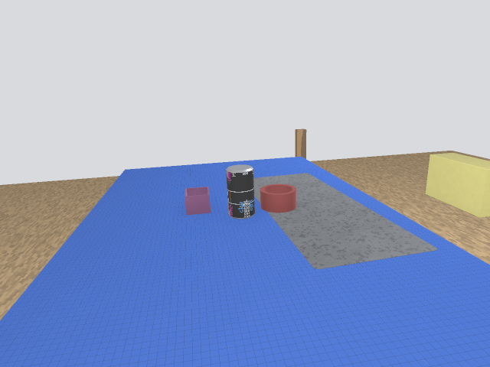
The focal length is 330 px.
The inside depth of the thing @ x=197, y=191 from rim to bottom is 0.05 m.
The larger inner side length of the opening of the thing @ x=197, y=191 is 0.07 m.
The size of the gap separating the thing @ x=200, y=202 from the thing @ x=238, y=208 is 0.05 m.
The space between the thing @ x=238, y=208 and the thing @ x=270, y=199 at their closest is 0.03 m.
